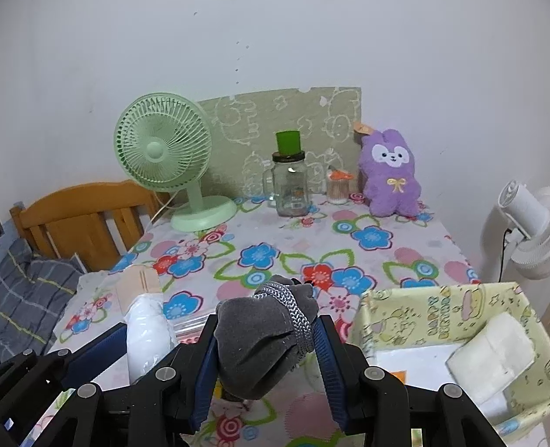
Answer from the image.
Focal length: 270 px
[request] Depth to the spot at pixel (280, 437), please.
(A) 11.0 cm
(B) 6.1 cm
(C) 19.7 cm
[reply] (C)
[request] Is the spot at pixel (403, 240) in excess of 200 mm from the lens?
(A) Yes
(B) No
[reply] (A)
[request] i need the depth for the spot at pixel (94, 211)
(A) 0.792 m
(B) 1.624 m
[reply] (A)
